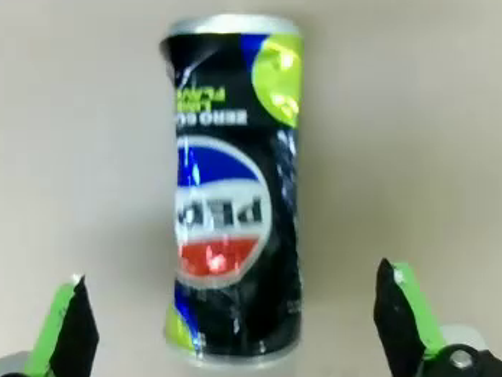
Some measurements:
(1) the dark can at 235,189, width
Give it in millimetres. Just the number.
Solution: 38
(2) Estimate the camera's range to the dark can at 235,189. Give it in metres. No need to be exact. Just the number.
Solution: 0.16
